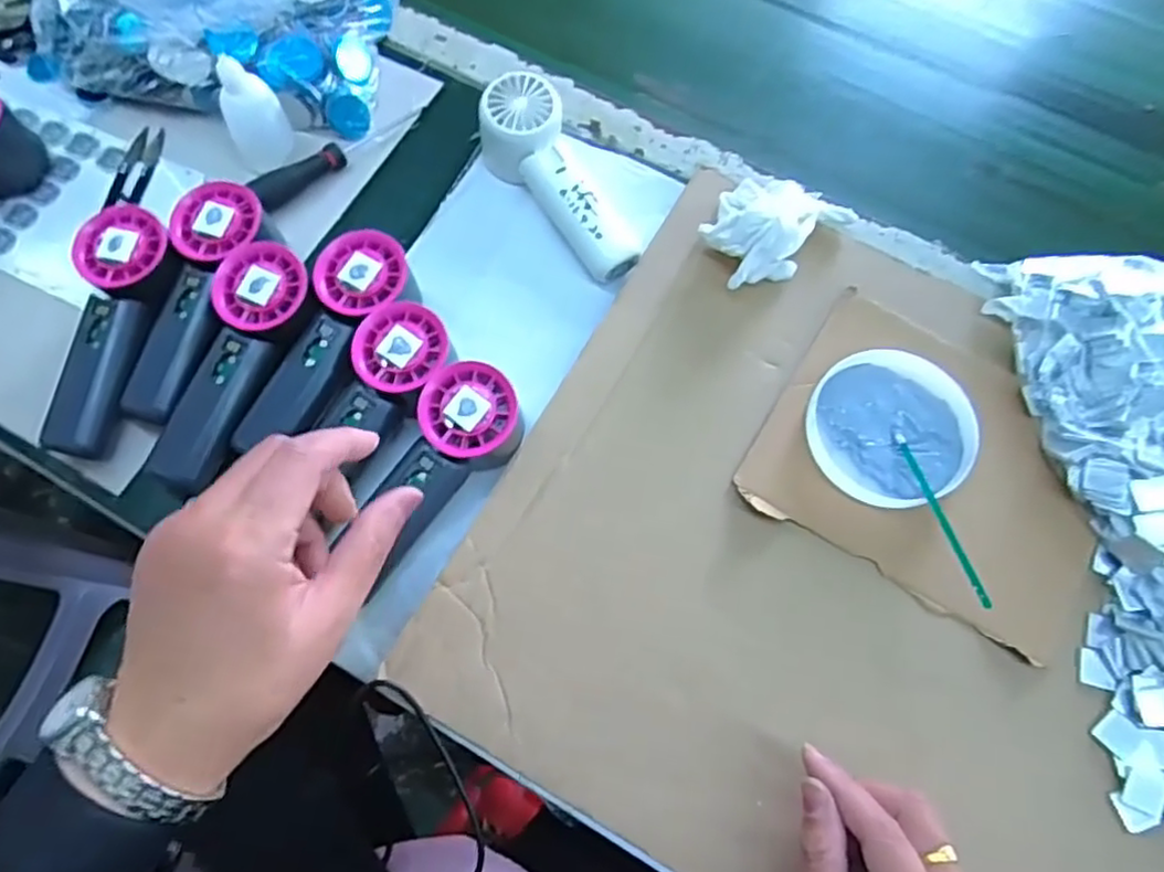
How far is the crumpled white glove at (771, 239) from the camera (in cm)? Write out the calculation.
Opposite edges: (698, 228), (814, 228)
Physical span ≈ 7.9 cm
Span in pixels = 814 − 698 = 116 px
Focal length ≈ 720 px
Depth = focal length × physical span / span in pixels = 720 × 7.9 / 116 = 49.0 cm
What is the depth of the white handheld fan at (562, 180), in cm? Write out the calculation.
Opposite edges: (495, 79), (607, 282)
Physical span ≈ 16.1 cm
Span in pixels = √((607 − 495)² + (282 − 79)²) = 232 px
Depth = focal length × physical span / span in pixels = 720 × 16.1 / 232 = 50.0 cm
